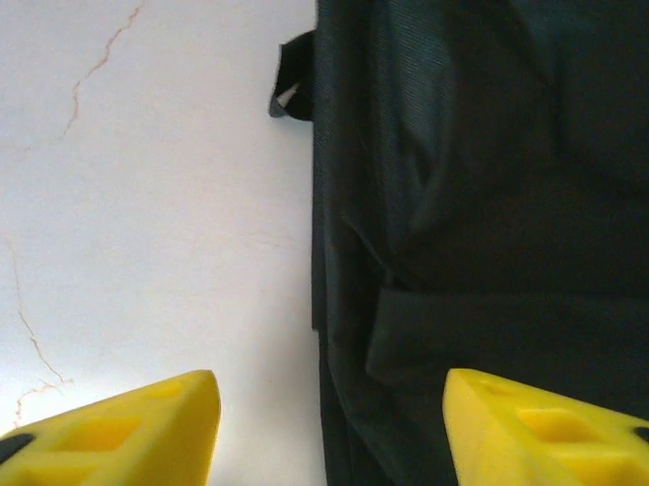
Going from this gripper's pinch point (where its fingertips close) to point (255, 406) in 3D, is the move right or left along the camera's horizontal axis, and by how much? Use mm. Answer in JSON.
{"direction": "left", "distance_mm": 40}

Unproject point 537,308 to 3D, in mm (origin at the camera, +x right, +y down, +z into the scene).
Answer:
(62, 19, 116)

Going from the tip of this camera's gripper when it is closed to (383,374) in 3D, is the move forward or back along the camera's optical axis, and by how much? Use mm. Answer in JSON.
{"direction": "forward", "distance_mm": 41}

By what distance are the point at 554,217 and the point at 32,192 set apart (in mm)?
272

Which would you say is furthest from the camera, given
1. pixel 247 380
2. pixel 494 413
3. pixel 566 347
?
pixel 247 380

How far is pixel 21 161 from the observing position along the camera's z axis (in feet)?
0.773

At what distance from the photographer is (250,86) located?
0.243m

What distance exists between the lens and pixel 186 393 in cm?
7.9

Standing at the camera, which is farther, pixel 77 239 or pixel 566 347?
pixel 77 239

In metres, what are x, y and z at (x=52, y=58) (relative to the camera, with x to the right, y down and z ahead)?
(-0.169, -0.114, 0.244)

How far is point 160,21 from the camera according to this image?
24.8 cm

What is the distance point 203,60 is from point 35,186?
0.125 metres

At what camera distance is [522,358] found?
0.125m

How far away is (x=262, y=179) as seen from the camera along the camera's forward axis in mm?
236

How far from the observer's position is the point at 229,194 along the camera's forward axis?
235 mm

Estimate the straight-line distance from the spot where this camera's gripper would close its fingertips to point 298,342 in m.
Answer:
0.134

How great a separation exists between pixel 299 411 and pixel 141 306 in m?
0.107

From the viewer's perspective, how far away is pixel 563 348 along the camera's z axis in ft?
0.397

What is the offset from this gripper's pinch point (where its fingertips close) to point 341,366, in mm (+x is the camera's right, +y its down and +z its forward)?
(4, 9, 47)

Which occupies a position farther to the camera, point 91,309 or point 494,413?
point 91,309

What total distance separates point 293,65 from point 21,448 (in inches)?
8.13

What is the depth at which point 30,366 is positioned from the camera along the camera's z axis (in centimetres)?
22.1

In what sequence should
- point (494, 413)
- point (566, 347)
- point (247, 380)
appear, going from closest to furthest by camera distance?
point (494, 413), point (566, 347), point (247, 380)

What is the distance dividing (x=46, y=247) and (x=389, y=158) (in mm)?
210

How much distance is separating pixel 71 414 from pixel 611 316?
5.39 inches

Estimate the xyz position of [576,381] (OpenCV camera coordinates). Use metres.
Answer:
(0.079, 0.043, 0.123)
